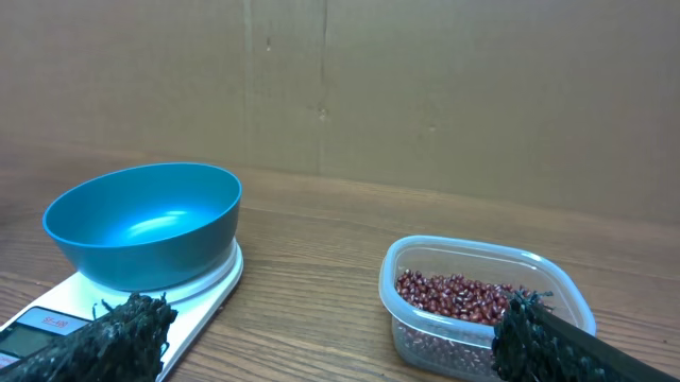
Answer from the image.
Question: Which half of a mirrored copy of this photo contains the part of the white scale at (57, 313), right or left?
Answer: Right.

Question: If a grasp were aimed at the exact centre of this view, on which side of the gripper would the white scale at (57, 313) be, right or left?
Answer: Left.

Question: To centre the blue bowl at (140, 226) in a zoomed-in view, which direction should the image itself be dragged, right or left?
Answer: Right.

